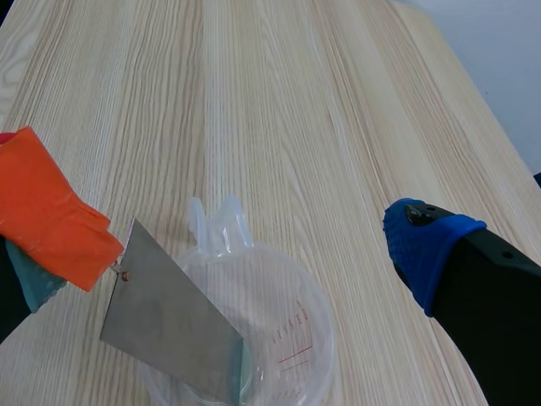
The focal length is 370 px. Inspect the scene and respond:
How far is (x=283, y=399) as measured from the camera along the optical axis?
178 mm

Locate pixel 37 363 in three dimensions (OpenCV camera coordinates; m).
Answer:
(-0.140, 0.096, 0.216)

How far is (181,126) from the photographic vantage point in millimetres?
348

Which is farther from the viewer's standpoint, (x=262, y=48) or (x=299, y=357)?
(x=262, y=48)

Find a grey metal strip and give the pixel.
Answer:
[173,329]

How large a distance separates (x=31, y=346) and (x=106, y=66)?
0.272 meters

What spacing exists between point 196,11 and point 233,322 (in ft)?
1.294

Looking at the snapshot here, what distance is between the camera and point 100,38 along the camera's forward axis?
39.0 cm

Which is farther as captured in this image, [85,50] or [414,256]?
[85,50]

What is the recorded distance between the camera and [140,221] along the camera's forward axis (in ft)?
0.930

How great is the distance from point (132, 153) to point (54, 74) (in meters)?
0.123

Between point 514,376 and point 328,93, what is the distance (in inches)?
15.68

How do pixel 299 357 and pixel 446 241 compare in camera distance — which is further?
pixel 299 357

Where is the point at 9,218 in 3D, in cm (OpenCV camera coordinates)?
(-5.7, 0.3, 7.9)

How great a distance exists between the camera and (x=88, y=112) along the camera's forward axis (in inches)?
13.01

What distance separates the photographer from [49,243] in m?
0.084

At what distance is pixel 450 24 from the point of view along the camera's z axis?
2.051ft

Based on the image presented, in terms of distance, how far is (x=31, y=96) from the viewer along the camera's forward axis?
32.5cm

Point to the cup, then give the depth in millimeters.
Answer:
[264, 355], 248 millimeters
